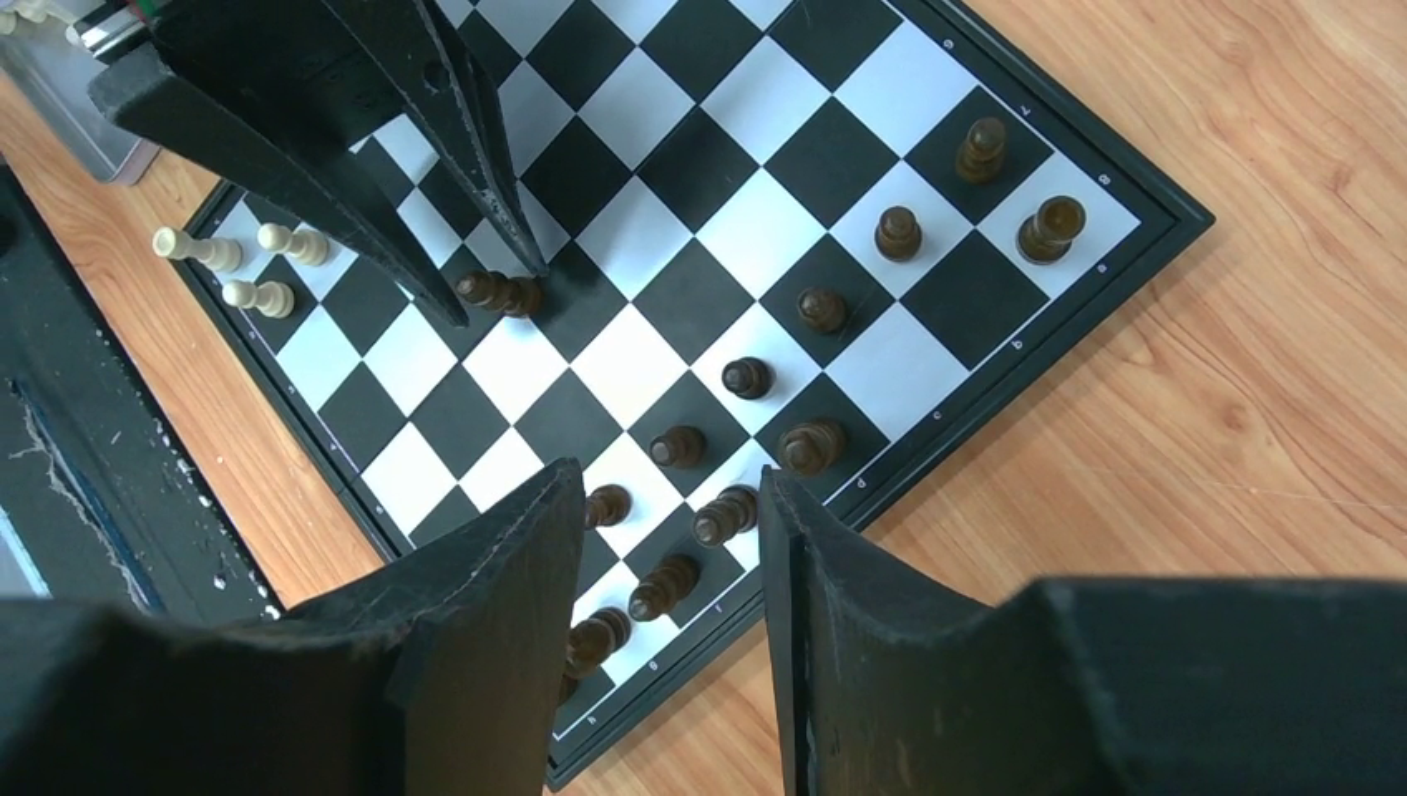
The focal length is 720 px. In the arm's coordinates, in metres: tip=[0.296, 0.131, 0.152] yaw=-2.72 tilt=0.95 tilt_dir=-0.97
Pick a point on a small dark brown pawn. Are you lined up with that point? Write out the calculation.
Small dark brown pawn: pixel (725, 518)
Going straight down, the gripper lands at: (771, 455)
Error right in the picture ≈ -0.010 m
Error up in the picture ≈ -0.019 m
Picture right, in the arm's axes = (cos(yaw), sin(yaw)) = (cos(-2.72), sin(-2.72)) = (-0.912, -0.409)
Picture up, in the arm's axes = (-sin(yaw), cos(yaw)) = (0.409, -0.912)
Move = error right × picture right + error up × picture up = -0.010 × (-0.912, -0.409) + (-0.019) × (0.409, -0.912) = (0.001, 0.021) m
Goal = tip + move = (0.296, 0.131) + (0.001, 0.021) = (0.297, 0.152) m
Length of the move = √(0.001² + 0.021²) = 0.021 m
Lined up (within 0.02 m)? 0.021 ≥ 0.02, so no
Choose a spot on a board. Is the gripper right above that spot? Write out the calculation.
Board: pixel (730, 125)
Going straight down, the gripper lands at: (771, 455)
Error right in the picture ≈ -0.011 m
Error up in the picture ≈ 0.125 m
Picture right, in the arm's axes = (cos(yaw), sin(yaw)) = (cos(-2.72), sin(-2.72)) = (-0.912, -0.409)
Picture up, in the arm's axes = (-sin(yaw), cos(yaw)) = (0.409, -0.912)
Move = error right × picture right + error up × picture up = -0.011 × (-0.912, -0.409) + 0.125 × (0.409, -0.912) = (0.061, -0.110) m
Goal = tip + move = (0.296, 0.131) + (0.061, -0.110) = (0.357, 0.021) m
Length of the move = √(0.061² + (-0.110)²) = 0.126 m
Lined up (within 0.02 m)? 0.126 ≥ 0.02, so no
